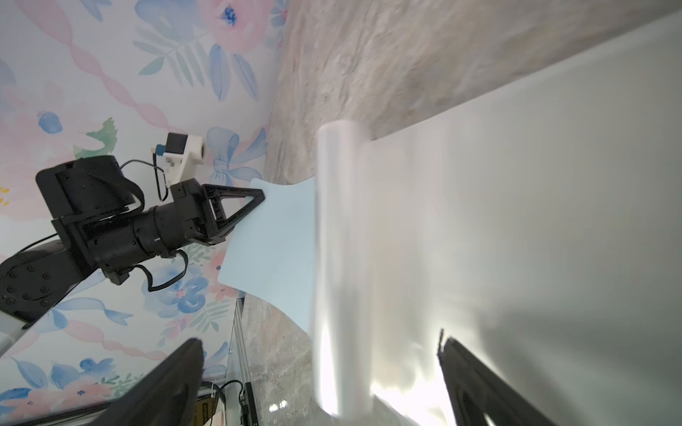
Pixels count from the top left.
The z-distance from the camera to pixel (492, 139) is 117 millimeters.
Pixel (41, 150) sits 354 millimeters from the camera.
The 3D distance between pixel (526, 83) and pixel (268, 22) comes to 495 millimeters.
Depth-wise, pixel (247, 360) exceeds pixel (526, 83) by 392 millimeters.
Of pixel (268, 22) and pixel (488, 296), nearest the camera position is pixel (488, 296).
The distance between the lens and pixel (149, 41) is 377 millimeters.
